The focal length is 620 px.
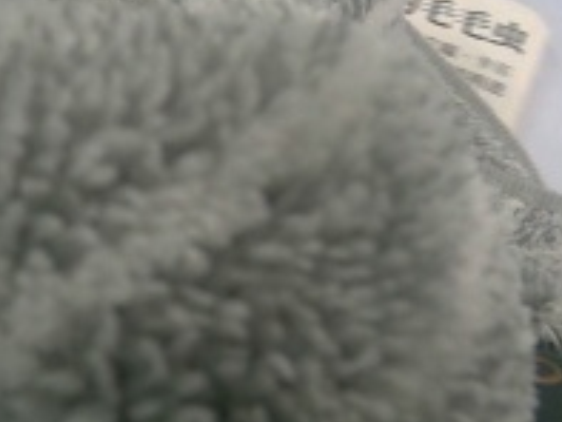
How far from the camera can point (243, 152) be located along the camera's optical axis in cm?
5.3

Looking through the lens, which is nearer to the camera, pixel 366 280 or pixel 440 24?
pixel 366 280

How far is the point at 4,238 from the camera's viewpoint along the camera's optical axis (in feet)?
0.160

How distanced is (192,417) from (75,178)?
0.073 ft

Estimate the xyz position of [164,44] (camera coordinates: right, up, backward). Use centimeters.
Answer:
(-1.0, 1.5, -5.4)

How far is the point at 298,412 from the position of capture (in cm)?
5.3

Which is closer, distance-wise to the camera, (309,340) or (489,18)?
(309,340)

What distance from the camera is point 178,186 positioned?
0.171 ft

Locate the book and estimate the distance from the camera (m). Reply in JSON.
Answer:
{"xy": [469, 32], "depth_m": 0.154}

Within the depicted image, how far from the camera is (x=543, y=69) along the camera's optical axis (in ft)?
0.526

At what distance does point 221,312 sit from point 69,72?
2.4 centimetres

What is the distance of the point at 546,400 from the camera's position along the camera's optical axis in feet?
0.248

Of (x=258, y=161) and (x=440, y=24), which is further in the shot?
(x=440, y=24)

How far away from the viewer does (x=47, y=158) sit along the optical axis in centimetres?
4.9

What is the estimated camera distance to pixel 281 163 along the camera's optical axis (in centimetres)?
5.4

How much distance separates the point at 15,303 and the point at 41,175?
0.43 inches

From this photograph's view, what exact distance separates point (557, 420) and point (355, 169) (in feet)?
0.129

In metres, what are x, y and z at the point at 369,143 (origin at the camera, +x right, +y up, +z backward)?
(0.007, 0.006, -0.056)
